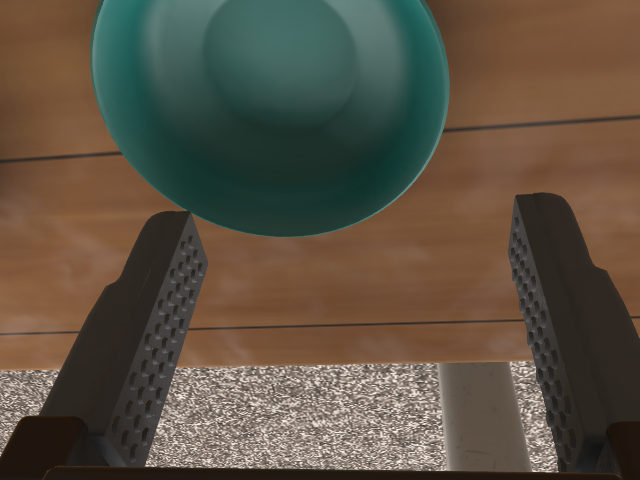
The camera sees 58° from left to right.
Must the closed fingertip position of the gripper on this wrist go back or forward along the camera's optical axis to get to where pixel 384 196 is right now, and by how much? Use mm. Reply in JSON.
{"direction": "forward", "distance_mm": 129}

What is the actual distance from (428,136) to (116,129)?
130 millimetres

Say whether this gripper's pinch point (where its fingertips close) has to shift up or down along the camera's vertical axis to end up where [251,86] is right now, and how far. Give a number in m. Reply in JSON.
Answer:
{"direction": "up", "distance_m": 0.068}

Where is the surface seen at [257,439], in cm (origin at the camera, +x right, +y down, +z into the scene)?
(-22.0, 70.1, 204.7)

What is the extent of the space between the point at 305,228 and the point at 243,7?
100 millimetres

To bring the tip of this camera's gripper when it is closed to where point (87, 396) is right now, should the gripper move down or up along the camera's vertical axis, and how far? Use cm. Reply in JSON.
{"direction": "down", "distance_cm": 2.7}

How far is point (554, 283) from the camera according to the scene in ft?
0.328

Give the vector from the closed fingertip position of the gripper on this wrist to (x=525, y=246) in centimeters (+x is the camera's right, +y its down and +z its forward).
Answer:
(3.2, 0.3, -1.9)

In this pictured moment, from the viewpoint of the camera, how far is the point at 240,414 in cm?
194.7

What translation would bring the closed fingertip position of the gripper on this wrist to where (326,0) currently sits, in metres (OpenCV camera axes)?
(-0.004, -0.095, 0.107)

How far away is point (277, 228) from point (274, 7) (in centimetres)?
9.7

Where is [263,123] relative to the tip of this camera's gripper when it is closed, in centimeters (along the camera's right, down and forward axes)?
(-3.4, -5.3, 14.7)

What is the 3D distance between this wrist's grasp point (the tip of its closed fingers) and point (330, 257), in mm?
212

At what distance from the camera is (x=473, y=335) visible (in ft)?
1.244

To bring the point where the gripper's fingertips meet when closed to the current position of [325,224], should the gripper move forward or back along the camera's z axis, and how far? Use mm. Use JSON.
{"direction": "forward", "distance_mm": 142}

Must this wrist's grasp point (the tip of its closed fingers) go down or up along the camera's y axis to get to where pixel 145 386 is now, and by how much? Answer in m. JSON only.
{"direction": "down", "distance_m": 0.028}

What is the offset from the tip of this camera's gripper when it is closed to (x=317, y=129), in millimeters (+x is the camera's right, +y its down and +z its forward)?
(-8, -50, 147)

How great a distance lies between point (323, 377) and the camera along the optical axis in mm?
1776

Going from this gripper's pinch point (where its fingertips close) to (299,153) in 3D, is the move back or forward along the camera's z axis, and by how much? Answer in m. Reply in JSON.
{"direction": "forward", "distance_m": 0.152}

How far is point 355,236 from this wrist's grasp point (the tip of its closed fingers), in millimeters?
200
